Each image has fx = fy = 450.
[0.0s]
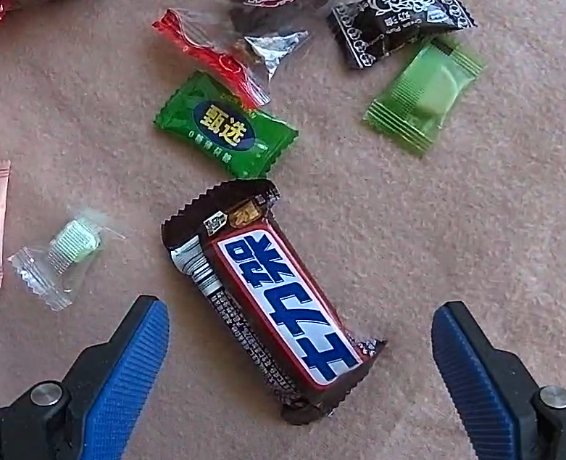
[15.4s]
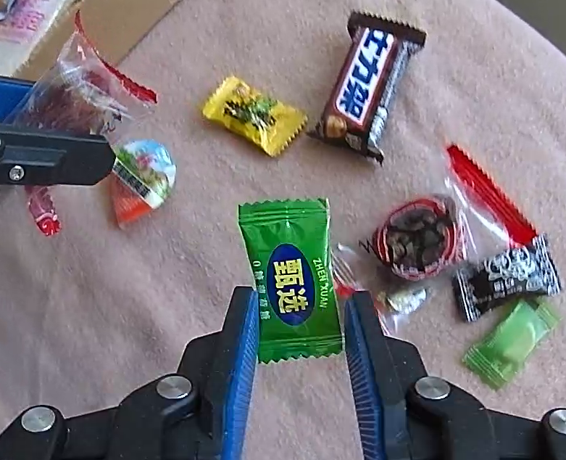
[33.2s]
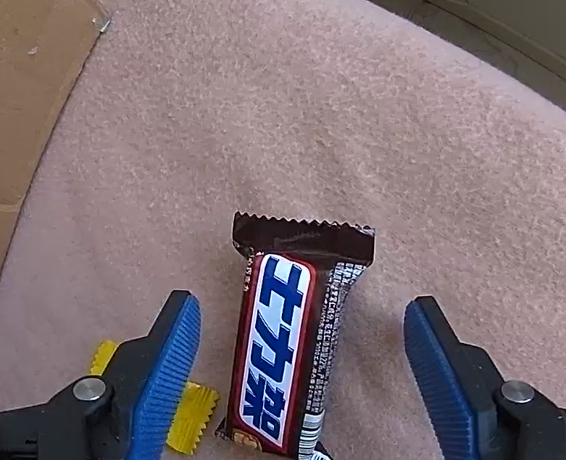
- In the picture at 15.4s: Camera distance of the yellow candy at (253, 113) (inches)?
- 8.4 inches
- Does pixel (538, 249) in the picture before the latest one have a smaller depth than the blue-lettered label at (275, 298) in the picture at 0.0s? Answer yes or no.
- no
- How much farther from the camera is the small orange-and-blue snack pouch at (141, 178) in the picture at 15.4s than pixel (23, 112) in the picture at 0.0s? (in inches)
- 2.1 inches
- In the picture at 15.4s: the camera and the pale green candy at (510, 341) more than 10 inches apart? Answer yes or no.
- no
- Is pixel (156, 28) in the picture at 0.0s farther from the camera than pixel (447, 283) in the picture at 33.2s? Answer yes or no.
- yes
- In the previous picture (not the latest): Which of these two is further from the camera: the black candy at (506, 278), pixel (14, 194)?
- pixel (14, 194)
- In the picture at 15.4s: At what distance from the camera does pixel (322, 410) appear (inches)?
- 7.4 inches
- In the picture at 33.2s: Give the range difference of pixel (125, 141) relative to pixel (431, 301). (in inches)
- 2.1 inches
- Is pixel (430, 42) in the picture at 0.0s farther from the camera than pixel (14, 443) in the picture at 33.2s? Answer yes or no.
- yes
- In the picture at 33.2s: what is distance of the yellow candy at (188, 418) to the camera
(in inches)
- 5.6 inches
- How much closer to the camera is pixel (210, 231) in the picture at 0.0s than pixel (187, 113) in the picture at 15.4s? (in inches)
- 3.8 inches
